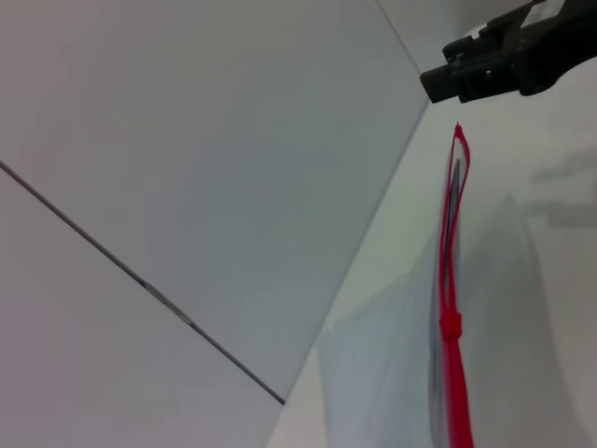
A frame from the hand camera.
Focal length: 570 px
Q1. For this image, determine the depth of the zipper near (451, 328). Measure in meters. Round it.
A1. 0.41 metres

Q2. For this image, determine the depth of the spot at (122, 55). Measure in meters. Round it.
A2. 0.39 metres

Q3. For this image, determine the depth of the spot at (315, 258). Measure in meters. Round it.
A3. 0.51 metres

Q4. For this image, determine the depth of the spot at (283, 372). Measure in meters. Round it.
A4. 0.48 metres

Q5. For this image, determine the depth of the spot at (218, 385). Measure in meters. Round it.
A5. 0.43 metres

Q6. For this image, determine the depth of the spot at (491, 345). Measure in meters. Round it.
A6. 0.38 metres

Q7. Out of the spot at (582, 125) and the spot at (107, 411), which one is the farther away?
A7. The spot at (582, 125)

